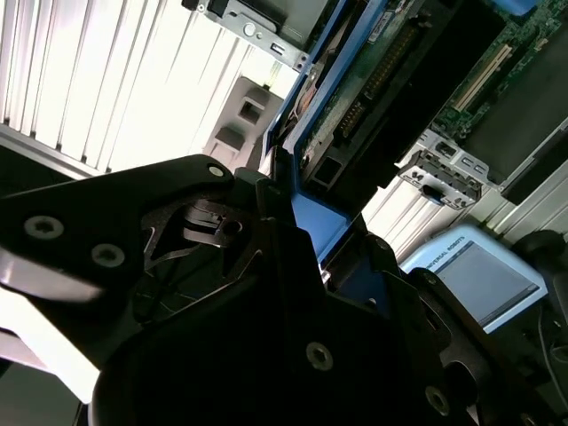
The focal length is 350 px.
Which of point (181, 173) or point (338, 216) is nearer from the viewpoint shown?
point (181, 173)

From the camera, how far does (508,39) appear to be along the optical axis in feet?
1.337

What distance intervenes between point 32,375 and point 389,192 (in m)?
1.598

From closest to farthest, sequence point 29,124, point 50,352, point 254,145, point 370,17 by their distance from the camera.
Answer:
point 50,352 → point 370,17 → point 254,145 → point 29,124

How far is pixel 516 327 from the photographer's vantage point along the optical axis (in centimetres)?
177.7

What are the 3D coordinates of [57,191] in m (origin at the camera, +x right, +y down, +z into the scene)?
(-0.049, -0.004, 0.075)

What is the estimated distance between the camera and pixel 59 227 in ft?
0.225

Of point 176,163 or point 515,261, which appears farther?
point 515,261

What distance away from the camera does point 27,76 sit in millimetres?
485

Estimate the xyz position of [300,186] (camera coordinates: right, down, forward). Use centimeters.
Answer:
(0.7, -0.9, 13.7)

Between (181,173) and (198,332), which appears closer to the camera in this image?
(198,332)

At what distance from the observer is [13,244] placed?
6.2cm

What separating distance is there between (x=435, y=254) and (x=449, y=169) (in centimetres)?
20.9

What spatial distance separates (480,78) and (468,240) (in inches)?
9.37

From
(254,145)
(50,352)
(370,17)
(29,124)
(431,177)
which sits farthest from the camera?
(29,124)

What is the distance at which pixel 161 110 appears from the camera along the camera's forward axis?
0.498 m

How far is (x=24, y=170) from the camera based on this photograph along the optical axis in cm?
146.5

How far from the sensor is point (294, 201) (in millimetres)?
133

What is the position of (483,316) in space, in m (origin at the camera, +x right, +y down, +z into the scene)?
(0.352, 0.185, 0.612)

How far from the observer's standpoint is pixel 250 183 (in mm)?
122

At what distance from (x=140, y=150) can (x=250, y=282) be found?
1.649 ft

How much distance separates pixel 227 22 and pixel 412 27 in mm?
211

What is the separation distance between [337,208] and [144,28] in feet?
1.424
